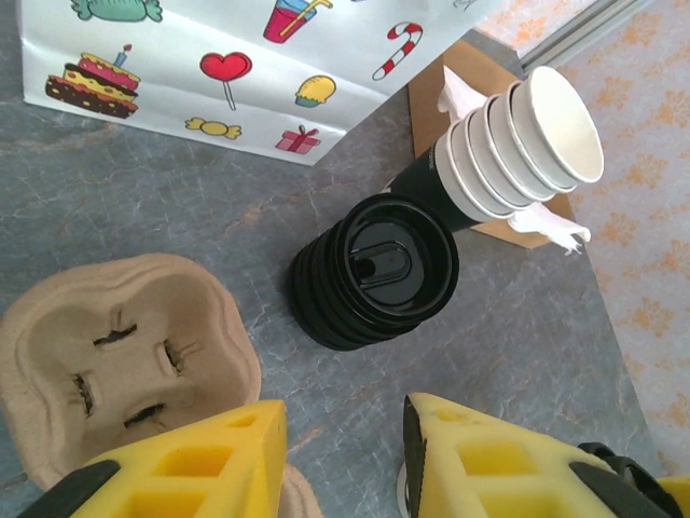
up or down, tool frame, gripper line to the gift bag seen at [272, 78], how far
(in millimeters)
59 mm up
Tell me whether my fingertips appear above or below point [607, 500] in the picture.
above
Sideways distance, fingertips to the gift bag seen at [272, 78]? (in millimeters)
47 mm to the left
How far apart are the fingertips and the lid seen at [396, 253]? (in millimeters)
215 mm
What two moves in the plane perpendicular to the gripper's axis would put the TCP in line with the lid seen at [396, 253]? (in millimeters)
36 mm to the right and 55 mm down
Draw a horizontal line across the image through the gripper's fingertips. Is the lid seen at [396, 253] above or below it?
above
